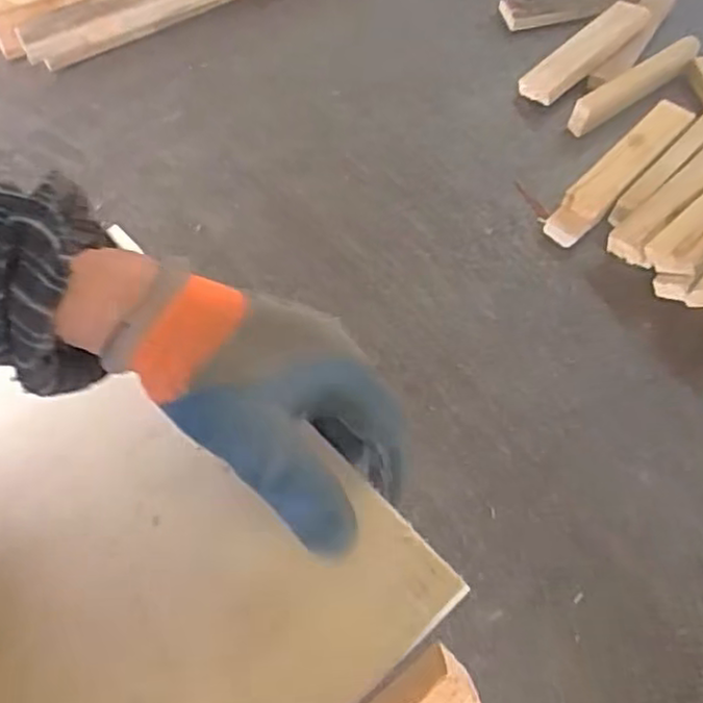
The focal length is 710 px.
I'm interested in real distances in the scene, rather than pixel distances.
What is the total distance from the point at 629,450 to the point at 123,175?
0.513 m

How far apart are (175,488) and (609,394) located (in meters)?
0.369

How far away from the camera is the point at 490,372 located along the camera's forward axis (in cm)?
59.2

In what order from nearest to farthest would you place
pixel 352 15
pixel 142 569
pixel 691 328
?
pixel 142 569 → pixel 691 328 → pixel 352 15

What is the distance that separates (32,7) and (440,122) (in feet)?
1.417

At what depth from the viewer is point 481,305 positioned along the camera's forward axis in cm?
62.4

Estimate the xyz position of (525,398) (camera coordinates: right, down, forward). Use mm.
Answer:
(142, 38, 583)

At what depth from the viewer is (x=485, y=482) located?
553mm

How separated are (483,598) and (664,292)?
311mm

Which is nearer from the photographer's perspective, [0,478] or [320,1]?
[0,478]

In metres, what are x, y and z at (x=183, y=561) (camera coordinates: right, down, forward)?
(-0.085, 0.107, 0.358)

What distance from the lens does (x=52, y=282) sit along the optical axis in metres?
0.284

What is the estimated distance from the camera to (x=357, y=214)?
2.171 feet

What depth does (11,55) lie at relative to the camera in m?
0.738

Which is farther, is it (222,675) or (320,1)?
(320,1)

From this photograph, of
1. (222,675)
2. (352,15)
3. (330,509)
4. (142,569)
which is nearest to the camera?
(330,509)

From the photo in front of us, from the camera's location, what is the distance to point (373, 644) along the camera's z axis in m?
0.296

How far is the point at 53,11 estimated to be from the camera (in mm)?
724

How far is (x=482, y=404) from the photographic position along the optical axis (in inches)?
22.90

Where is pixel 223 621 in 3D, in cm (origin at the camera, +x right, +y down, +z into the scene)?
(-6.0, 12.6, 32.8)

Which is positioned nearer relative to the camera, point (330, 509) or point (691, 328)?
point (330, 509)

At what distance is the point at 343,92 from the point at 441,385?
345 millimetres

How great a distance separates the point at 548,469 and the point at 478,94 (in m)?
0.398
